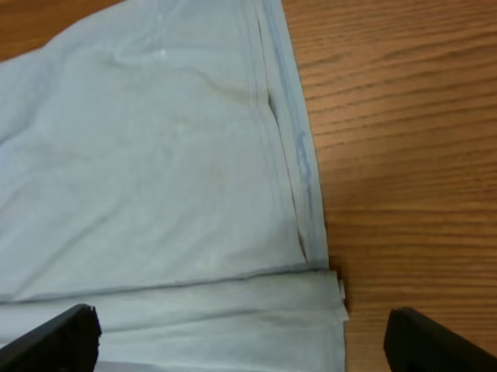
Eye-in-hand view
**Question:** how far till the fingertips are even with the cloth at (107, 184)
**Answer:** Roughly 22.9 cm.

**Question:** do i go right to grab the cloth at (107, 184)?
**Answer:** No.

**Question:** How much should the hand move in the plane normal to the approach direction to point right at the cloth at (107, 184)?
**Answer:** Left 12.6 cm / down 5.6 cm.

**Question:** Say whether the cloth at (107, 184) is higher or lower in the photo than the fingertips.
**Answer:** Higher.

